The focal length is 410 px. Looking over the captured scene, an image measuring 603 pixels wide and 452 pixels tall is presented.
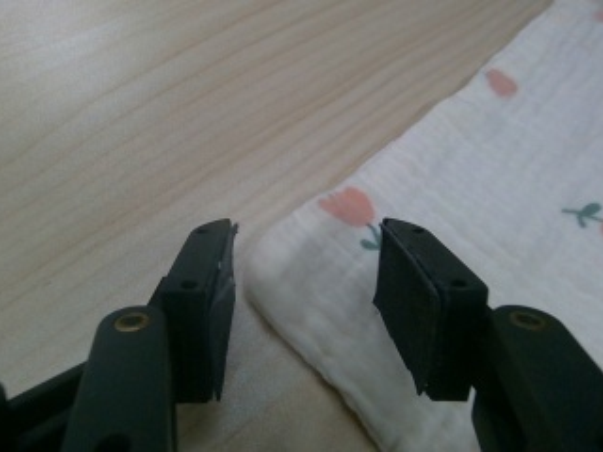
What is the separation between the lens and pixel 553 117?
0.177m

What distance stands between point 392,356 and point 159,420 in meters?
0.079

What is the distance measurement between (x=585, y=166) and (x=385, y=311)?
11.3cm

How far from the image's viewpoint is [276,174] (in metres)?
0.134

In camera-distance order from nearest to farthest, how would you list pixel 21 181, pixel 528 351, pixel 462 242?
pixel 528 351
pixel 21 181
pixel 462 242

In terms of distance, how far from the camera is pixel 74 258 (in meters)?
0.106

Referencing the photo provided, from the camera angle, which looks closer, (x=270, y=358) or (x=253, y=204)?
(x=270, y=358)

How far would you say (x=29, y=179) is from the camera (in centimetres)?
11.4

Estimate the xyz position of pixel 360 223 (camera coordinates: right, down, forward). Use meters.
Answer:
(0.018, -0.001, 0.132)

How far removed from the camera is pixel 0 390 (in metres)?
0.052

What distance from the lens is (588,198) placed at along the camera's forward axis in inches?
6.24

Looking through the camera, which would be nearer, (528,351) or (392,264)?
(528,351)

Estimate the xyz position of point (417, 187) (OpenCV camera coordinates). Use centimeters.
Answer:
(3.9, -1.3, 14.4)

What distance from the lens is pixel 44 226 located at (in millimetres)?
109

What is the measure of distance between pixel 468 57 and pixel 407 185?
82 mm

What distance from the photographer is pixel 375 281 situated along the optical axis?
123 millimetres

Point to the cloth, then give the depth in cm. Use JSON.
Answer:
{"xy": [507, 170], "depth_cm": 15.7}

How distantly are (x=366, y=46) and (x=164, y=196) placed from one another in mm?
110
